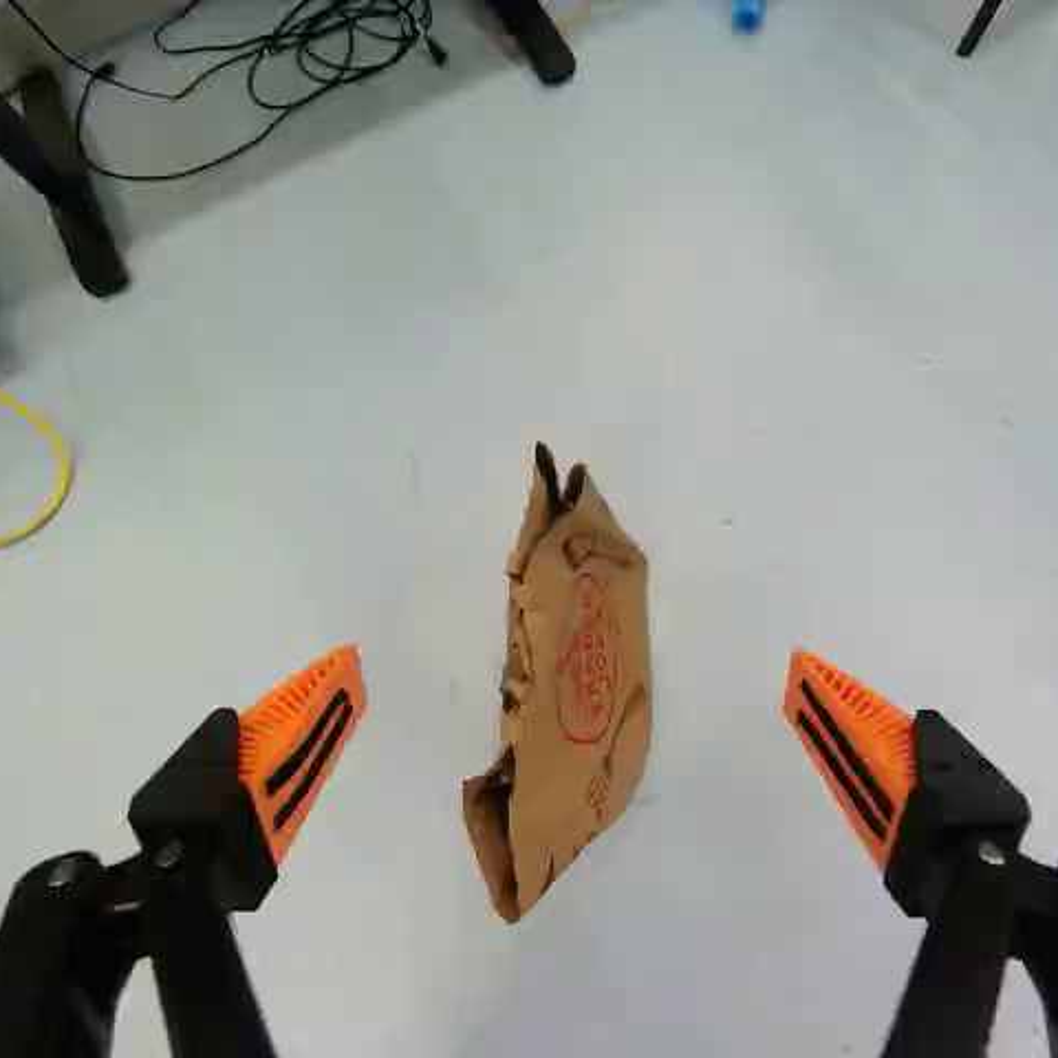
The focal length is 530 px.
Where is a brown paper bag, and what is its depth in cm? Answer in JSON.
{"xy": [578, 684], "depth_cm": 54.1}
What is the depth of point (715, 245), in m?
0.895
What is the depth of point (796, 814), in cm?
70.0
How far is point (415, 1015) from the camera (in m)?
0.653
